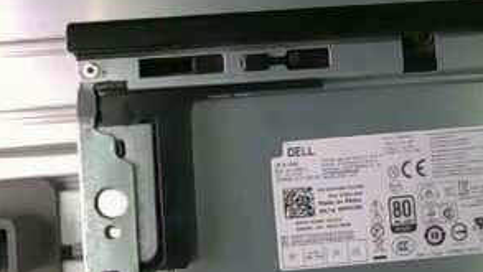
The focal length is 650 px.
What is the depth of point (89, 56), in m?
0.205
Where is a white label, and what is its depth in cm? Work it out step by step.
Position in the image: (409, 195)
Opposite edges: (384, 133), (395, 261)
Apparent size = sqrt((395 - 384)**2 + (261 - 133)**2) = 128 px
Real size ~ 4.3 cm
Depth = focal length * real size / apparent size = 650 * 4.3 / 128 = 21.8 cm
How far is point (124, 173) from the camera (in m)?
0.200
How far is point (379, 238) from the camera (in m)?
0.216
